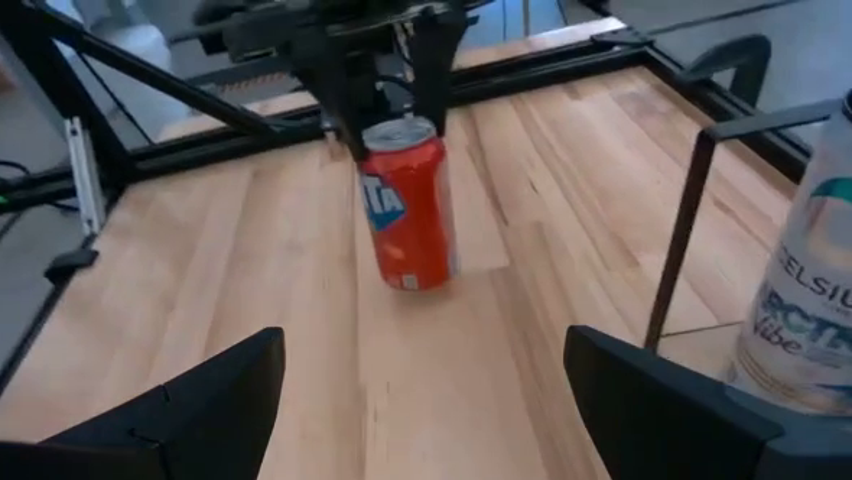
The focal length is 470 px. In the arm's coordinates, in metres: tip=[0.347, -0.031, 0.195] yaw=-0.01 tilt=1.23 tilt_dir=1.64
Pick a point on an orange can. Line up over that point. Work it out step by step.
Orange can: pixel (405, 206)
Where the gripper would land: below the image
Offset right in the image ≈ -0.018 m
Offset up in the image ≈ 0.204 m
Image right, in the arm's axes = (cos(yaw), sin(yaw)) = (cos(-0.01), sin(-0.01)) = (1.000, -0.010)
Image up, in the arm's axes = (-sin(yaw), cos(yaw)) = (0.010, 1.000)
Move = offset right × image right + offset up × image up = -0.018 × (1.000, -0.010) + 0.204 × (0.010, 1.000) = (-0.016, 0.204) m
Goal = tip + move = (0.347, -0.031) + (-0.016, 0.204) = (0.331, 0.173) m
Distance to move = √((-0.016)² + 0.204²) = 0.205 m
Already lined up (within 0.02 m)? 0.205 ≥ 0.02, so no
